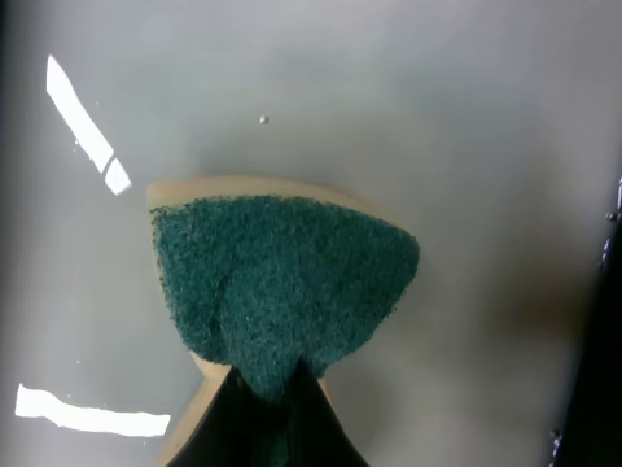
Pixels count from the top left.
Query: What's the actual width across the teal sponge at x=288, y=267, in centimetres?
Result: 5 cm.
